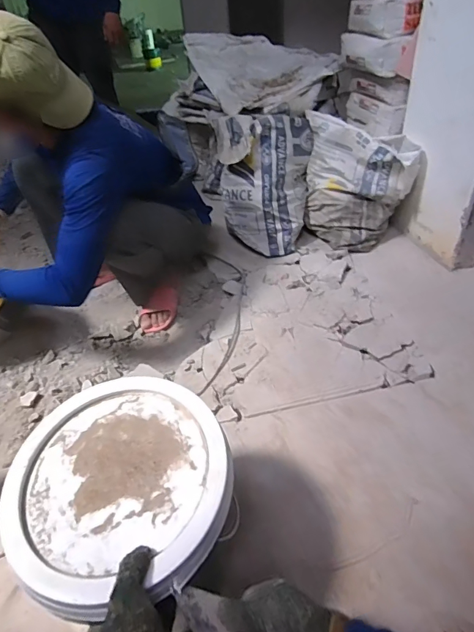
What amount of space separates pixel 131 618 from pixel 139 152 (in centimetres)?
87.9

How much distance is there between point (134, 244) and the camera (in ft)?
3.37

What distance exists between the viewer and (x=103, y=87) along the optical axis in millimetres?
2045

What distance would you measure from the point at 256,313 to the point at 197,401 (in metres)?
0.66

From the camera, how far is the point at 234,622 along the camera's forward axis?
546 mm

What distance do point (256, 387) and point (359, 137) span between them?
2.835 ft

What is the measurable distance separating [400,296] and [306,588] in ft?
2.83

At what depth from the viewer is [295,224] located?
1507 mm

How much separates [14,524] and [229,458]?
0.938ft

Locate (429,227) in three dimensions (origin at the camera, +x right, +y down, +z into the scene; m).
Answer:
(0.667, -0.315, 1.459)

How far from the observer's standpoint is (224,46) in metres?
1.82

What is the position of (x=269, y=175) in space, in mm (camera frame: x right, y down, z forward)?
(111, -489, 1395)

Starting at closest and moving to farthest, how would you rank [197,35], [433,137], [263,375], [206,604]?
1. [206,604]
2. [263,375]
3. [433,137]
4. [197,35]

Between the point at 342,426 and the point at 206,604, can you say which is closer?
the point at 206,604

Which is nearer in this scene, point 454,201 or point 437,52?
point 437,52

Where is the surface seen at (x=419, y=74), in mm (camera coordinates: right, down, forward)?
(569, -754, 1243)

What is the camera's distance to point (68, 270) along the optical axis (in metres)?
0.93

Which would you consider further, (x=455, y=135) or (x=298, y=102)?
(x=298, y=102)

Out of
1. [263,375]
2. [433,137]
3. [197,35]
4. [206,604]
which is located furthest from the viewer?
[197,35]

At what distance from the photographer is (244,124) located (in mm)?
1343

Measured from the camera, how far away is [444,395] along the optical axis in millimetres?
1073

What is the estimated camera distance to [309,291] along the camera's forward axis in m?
1.38

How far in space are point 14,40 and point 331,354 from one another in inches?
40.58
